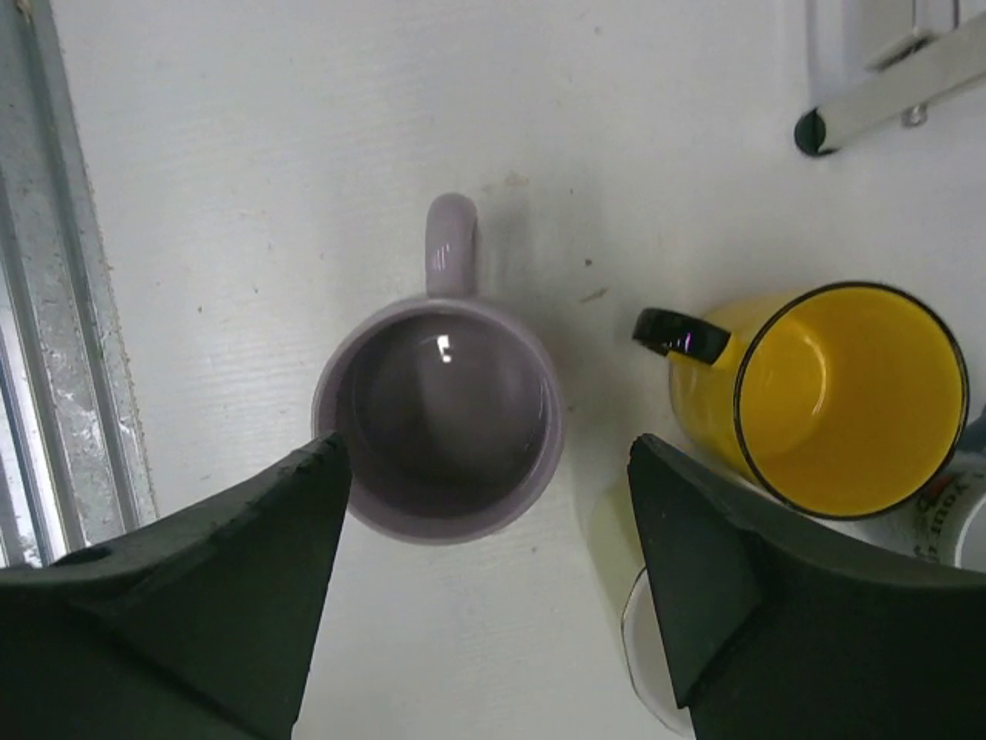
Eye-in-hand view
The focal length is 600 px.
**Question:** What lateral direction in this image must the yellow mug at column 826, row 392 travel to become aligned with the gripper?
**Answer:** left

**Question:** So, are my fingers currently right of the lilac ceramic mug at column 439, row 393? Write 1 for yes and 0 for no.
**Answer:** 1

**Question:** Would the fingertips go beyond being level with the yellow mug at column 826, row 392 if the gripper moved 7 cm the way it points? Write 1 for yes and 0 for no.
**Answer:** 0

